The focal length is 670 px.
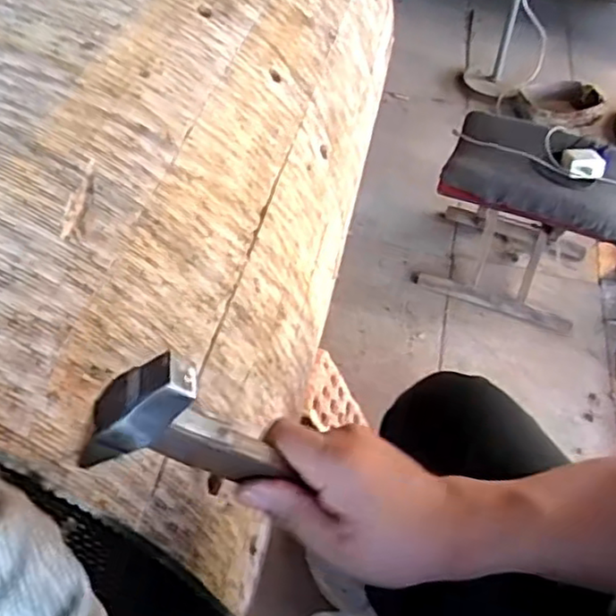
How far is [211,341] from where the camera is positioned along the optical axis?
0.47m

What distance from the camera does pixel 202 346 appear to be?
0.46 meters

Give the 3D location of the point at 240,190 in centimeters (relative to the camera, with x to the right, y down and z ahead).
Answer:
(-5.6, -9.6, 54.5)

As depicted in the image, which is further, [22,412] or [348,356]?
[348,356]

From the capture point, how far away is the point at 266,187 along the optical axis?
0.58 meters

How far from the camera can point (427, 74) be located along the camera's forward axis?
1.79 m

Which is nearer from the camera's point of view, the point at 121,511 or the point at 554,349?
the point at 121,511

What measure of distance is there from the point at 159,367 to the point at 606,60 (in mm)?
2170

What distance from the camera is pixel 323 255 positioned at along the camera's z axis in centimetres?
67.7

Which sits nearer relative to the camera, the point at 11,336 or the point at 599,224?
the point at 11,336

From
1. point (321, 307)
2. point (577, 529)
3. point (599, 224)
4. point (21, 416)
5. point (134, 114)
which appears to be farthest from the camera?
point (599, 224)

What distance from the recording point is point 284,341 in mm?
570

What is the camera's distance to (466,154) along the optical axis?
1.14 metres

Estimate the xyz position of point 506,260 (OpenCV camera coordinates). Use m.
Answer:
(0.400, -0.096, 1.349)

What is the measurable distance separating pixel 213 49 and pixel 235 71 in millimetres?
27

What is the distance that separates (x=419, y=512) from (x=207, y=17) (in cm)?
47.0

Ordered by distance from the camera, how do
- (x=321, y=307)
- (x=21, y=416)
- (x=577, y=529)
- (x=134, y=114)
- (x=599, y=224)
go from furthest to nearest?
(x=599, y=224)
(x=321, y=307)
(x=134, y=114)
(x=577, y=529)
(x=21, y=416)

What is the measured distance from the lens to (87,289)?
0.41 metres

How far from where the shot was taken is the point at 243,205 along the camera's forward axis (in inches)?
21.39

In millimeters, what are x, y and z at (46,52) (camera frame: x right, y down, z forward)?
(-194, -190, 489)

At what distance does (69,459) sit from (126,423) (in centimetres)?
7.1

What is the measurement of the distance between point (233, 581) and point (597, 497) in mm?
241
